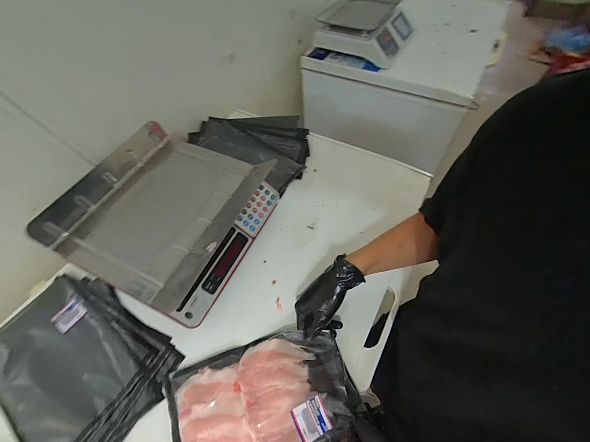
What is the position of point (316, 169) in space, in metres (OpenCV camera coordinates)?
(0.058, -0.141, 0.750)

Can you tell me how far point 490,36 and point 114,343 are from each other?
1.541 meters

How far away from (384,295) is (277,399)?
27.4 centimetres

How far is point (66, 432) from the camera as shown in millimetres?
449

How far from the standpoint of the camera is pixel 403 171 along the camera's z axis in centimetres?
72.8

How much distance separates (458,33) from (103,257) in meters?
1.324

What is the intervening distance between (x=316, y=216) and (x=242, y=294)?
249 mm

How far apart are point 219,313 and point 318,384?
0.218m

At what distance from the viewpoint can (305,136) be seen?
0.771 meters

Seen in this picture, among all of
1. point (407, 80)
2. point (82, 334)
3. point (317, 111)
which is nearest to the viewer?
point (82, 334)

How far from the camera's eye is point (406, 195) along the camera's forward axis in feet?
2.293

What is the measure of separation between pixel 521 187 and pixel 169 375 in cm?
66.1

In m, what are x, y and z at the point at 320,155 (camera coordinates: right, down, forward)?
(0.069, -0.180, 0.760)

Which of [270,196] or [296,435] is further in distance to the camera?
[270,196]

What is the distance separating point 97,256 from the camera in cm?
50.7

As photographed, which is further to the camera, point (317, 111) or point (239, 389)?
point (317, 111)

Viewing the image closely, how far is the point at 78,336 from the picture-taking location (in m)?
0.533

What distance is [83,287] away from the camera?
1.885 feet

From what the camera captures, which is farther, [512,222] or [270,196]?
[270,196]

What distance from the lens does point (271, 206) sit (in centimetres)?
64.0

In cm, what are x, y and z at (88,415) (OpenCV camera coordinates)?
(-34.6, 32.5, 46.1)

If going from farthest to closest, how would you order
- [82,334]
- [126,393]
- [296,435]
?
[82,334] > [126,393] > [296,435]

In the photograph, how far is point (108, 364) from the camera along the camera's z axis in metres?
0.504
